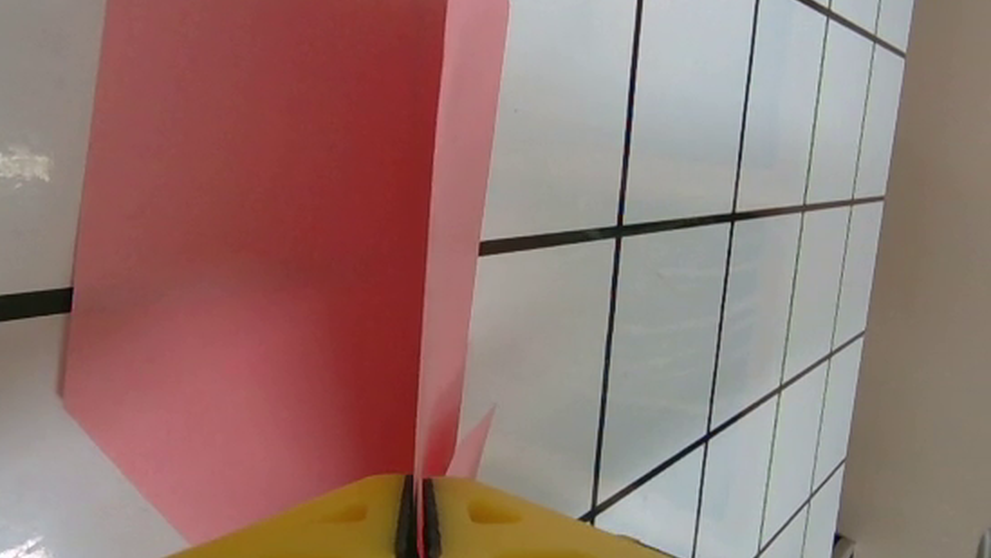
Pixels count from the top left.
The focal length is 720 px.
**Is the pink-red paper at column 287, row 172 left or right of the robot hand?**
left

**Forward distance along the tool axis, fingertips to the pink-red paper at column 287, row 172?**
60 millimeters

